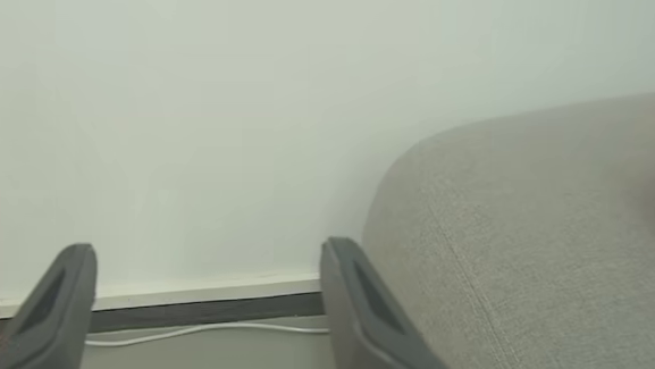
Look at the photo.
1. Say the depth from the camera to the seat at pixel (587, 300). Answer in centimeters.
32.0 cm
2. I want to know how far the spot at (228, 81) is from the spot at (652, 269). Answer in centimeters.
44.5 cm
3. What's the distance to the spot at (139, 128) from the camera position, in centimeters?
64.7 cm
